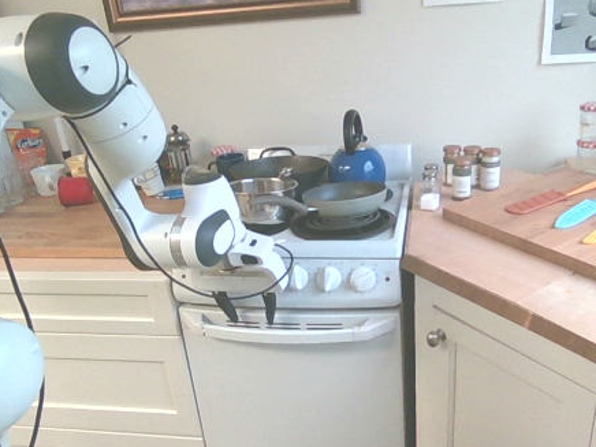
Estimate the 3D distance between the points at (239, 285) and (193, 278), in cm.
10.1
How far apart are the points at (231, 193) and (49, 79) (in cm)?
45.2
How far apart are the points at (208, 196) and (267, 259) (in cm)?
17.0
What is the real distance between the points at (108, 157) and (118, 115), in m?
0.067
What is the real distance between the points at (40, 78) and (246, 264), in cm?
53.6
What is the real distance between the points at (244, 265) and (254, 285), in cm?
5.7
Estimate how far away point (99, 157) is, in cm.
71.8
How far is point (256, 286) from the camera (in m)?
1.042
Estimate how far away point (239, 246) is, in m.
0.985
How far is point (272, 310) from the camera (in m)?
1.094
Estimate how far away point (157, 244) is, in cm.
87.6
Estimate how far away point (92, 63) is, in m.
0.541
